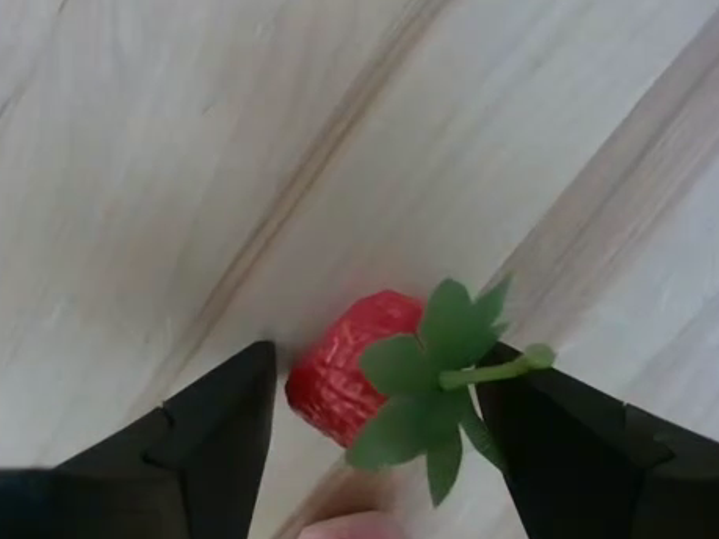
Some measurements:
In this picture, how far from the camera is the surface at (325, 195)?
Roughly 9.8 centimeters.
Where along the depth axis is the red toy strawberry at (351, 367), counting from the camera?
Roughly 9.8 centimeters.
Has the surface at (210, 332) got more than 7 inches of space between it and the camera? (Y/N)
N.
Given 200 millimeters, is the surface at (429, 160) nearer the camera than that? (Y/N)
Y.
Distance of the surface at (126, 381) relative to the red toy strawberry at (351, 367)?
Roughly 4.9 centimeters.
